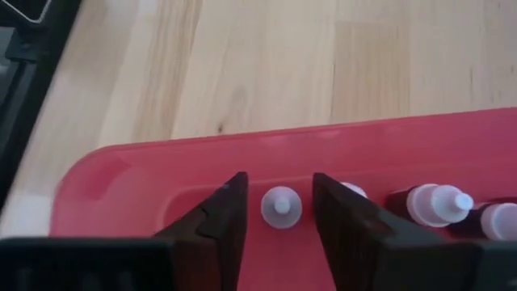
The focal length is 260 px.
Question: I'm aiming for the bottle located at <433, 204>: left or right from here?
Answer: right

